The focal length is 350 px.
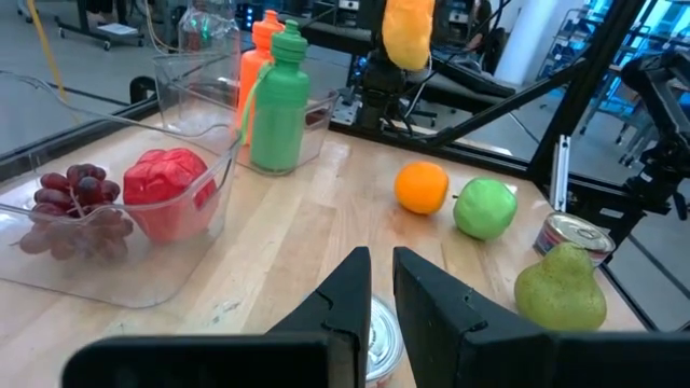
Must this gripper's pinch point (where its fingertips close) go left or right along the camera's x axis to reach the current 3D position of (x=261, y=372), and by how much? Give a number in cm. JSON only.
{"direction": "left", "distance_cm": 1.9}

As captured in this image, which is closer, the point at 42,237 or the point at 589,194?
the point at 42,237

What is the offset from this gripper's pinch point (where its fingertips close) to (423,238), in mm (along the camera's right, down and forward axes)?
(87, 33, 341)

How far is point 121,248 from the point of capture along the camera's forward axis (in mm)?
251

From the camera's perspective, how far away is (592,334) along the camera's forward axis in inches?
1.40

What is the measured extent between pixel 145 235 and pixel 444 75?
108.0 cm

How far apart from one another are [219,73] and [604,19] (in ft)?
2.080

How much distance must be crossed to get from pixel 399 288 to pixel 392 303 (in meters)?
0.261

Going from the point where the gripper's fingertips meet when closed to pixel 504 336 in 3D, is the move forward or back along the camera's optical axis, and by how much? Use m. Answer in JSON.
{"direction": "back", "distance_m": 0.054}

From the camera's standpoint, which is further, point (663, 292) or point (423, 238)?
point (663, 292)

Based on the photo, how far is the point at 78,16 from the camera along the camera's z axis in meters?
3.760

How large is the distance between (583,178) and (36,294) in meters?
0.880

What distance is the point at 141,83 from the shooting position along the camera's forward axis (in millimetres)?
639

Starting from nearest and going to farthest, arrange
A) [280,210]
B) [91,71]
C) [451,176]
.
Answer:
[280,210], [451,176], [91,71]

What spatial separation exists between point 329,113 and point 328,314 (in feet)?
1.685

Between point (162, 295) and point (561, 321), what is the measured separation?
0.363 metres

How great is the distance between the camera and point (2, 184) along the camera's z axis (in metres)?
0.354

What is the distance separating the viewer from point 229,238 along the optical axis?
0.373 meters

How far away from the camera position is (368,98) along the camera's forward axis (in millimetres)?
697

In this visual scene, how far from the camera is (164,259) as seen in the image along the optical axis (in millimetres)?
272

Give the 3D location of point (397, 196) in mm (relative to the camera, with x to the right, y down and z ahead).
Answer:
(69, -2, 484)

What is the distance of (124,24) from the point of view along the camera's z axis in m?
3.950

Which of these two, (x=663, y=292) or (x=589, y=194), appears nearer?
(x=589, y=194)

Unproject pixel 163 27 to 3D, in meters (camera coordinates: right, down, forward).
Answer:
(-2.041, -1.891, 3.830)

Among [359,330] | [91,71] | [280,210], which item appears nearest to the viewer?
[359,330]

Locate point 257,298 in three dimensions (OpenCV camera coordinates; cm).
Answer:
(-8.1, 9.0, 31.4)

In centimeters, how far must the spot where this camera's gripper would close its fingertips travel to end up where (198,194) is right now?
20.8
